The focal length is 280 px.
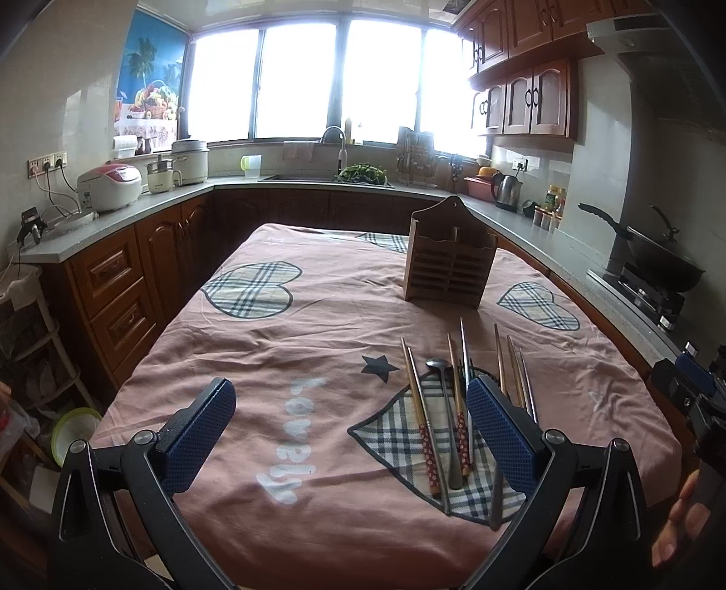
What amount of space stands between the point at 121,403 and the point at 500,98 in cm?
205.2

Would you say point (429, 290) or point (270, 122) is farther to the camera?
point (270, 122)

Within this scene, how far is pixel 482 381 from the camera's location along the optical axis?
99 mm

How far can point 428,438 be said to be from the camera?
0.781 feet

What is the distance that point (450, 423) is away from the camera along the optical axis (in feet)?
0.84

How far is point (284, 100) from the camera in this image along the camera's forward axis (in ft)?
5.94

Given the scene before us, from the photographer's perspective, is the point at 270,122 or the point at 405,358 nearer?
the point at 405,358

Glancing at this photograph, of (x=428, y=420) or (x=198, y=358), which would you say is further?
(x=198, y=358)

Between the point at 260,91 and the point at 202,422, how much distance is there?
8.209 feet

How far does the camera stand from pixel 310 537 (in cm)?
14.6

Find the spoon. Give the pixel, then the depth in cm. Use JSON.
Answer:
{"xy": [438, 364], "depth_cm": 32.8}

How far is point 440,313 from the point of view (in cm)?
44.4

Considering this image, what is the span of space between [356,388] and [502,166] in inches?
86.45

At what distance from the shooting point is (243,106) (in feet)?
5.91

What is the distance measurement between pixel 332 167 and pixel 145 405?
76.51 inches

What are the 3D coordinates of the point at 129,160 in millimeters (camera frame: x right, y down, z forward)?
(-1337, -833, 1154)

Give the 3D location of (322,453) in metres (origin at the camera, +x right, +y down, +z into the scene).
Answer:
(-0.023, 0.136, 0.218)

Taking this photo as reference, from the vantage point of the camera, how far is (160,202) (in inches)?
39.10
